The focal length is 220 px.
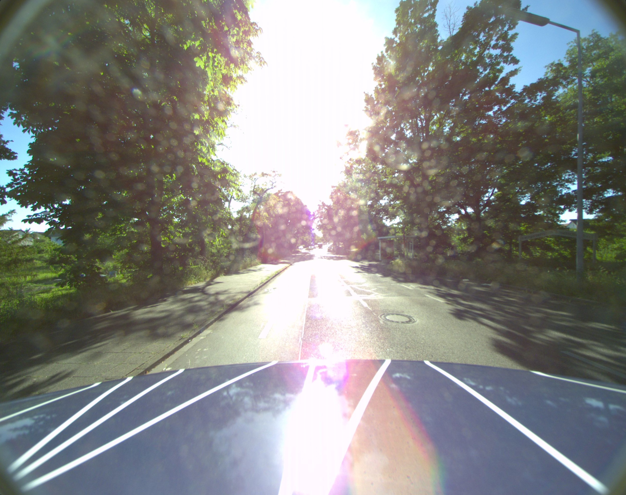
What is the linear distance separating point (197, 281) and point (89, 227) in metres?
4.03

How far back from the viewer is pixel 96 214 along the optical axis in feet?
20.5

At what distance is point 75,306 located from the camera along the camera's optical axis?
4.97 m

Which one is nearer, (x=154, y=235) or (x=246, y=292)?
(x=246, y=292)

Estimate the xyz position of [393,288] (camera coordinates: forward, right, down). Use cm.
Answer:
(901, 327, 156)

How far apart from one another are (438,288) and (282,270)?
1022cm

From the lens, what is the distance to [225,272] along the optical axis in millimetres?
12750

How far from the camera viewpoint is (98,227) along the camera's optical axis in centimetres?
622

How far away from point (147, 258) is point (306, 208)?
35803 millimetres

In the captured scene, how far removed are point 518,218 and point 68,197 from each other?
81.1 feet

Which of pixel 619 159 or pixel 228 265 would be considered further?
pixel 228 265

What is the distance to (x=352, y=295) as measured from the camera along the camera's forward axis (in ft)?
24.8

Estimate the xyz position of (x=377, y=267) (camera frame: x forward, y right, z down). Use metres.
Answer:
(16.97, 4.86, 1.36)

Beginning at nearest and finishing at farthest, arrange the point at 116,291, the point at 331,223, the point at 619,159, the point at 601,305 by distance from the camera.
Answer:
the point at 601,305, the point at 116,291, the point at 619,159, the point at 331,223

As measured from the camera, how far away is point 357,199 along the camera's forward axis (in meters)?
28.4

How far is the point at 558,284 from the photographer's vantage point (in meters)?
7.04

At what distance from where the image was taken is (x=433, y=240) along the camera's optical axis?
2959 cm

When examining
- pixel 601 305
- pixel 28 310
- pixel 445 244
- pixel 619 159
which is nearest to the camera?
pixel 28 310

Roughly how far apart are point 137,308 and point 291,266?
47.8ft

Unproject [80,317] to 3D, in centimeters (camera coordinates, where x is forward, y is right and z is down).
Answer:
(492, -523, 152)

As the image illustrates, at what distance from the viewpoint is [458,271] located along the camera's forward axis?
10.8 metres

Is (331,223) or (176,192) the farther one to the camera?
(331,223)

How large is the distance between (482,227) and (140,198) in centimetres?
2905
